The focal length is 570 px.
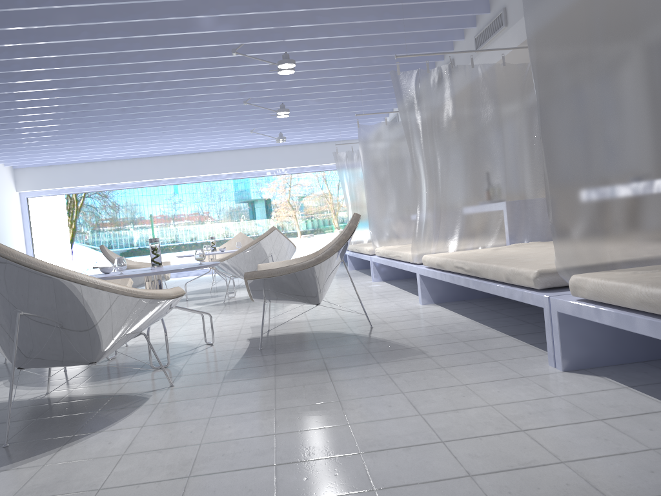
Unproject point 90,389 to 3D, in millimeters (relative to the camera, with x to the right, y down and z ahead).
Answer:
(-1186, 698, 2831)

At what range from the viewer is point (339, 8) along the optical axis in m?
4.67

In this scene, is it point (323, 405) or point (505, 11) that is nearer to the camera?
point (323, 405)

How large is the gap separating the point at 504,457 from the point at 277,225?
39.4ft

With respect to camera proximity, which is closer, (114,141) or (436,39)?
(436,39)

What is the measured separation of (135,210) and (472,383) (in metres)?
12.0

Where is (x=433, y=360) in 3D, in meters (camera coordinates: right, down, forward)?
(0.49, 0.53, 2.71)

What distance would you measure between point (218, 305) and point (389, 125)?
9.45 ft

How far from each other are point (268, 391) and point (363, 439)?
0.76 meters

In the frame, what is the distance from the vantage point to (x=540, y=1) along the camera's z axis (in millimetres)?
2314

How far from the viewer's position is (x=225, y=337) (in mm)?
3938

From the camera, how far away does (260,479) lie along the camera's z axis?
1579mm

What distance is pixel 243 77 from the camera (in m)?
6.65

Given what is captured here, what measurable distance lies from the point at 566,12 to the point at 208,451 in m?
2.16

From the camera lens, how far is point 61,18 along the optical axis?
14.6 feet

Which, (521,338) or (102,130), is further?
(102,130)

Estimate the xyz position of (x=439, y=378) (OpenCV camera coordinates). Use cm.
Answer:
(46, 55, 240)

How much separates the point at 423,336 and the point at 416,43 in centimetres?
362

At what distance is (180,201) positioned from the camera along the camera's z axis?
13.2m

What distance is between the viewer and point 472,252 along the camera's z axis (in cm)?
395

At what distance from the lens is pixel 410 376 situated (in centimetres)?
248

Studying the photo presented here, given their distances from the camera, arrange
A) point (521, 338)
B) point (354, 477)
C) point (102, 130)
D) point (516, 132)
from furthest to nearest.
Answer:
1. point (102, 130)
2. point (516, 132)
3. point (521, 338)
4. point (354, 477)

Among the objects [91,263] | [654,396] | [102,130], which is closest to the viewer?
[654,396]
